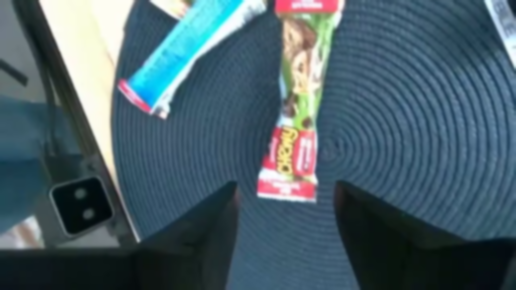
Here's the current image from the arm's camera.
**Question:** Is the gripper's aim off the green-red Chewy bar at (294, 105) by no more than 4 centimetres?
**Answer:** Yep

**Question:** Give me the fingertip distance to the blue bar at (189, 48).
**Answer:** 12.4 centimetres

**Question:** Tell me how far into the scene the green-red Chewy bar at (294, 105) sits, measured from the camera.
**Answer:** 16.4 centimetres

